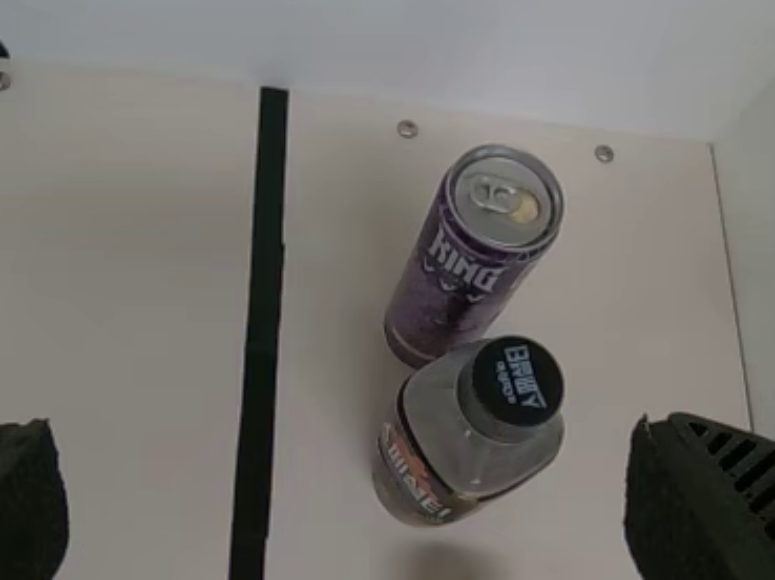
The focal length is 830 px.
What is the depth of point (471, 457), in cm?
34.2
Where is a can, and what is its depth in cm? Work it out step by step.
Location: (494, 219)
Edges: (425, 225), (513, 292)
Size in pixels = √((513 − 425)² + (292 − 225)²) = 111 px
Actual size ≈ 5.3 cm
Distance from the camera = focal length × actual size ÷ size in pixels = 830 × 5.3 ÷ 111 = 39.6 cm
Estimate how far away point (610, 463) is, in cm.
50.1
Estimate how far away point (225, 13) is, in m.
0.481
